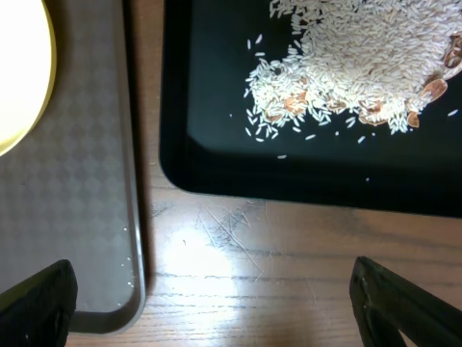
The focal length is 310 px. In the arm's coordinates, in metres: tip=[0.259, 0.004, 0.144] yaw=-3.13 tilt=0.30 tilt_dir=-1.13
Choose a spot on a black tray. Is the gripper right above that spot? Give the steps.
Black tray: at (437, 170)
Spot straight below the gripper: (231, 194)
Offset right in the picture ~ 0.146 m
Offset up in the picture ~ 0.017 m
Picture right, in the arm's axes = (cos(yaw), sin(yaw)) = (cos(-3.13), sin(-3.13)) = (-1.000, -0.012)
Picture up, in the arm's axes = (-sin(yaw), cos(yaw)) = (0.012, -1.000)
Move = offset right * picture right + offset up * picture up = 0.146 * (-1.000, -0.012) + 0.017 * (0.012, -1.000) = (-0.146, -0.019) m
Target = tip + move = (0.259, 0.004) + (-0.146, -0.019) = (0.113, -0.015) m
Length of the move = sqrt((-0.146)**2 + (-0.019)**2) = 0.147 m
Lined up (within 0.02 m)? 0.147 >= 0.02, so no
